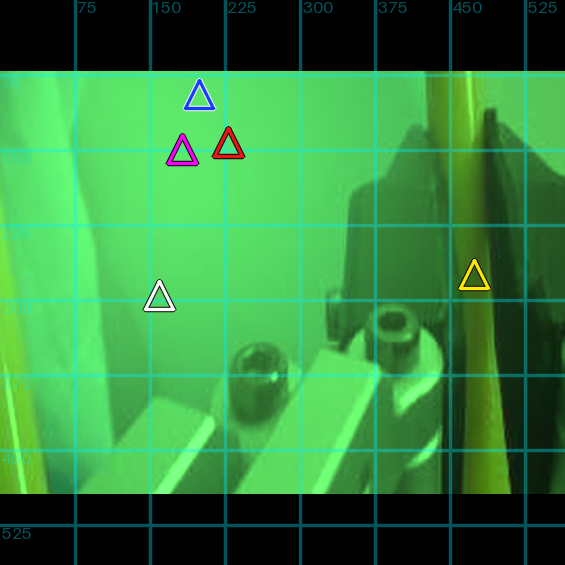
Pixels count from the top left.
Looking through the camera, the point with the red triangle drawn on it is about 70.8 centimeters away.
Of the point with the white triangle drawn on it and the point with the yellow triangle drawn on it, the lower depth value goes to the point with the yellow triangle drawn on it.
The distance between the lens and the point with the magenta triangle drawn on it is 72.1 centimeters.
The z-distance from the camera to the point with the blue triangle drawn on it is 71.7 centimeters.
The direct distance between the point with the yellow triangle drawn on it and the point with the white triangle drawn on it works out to 62.4 centimeters.
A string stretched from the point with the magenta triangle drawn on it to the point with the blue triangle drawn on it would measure 4.6 centimeters.
